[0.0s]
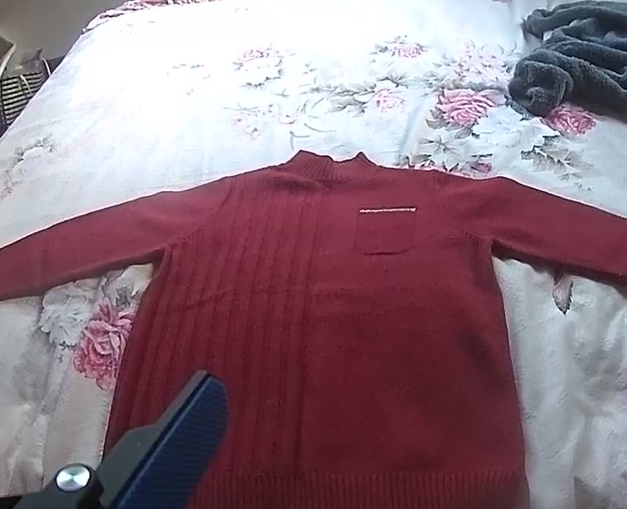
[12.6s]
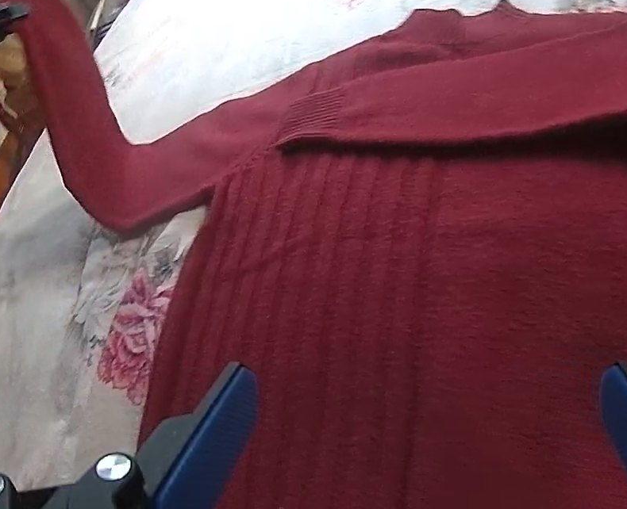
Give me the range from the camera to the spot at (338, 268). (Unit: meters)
0.371 metres
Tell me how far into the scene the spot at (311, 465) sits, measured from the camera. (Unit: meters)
0.304 metres
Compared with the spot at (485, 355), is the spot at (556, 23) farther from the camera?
Yes
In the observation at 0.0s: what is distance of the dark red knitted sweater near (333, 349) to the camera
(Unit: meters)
0.560 metres
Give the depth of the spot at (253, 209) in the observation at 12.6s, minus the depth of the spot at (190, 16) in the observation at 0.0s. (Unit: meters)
-0.938 metres
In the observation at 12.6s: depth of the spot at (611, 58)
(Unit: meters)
0.349 metres
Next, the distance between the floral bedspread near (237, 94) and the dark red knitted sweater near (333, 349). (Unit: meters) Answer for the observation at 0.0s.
0.714 metres
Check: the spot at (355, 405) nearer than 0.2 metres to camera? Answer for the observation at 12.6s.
No
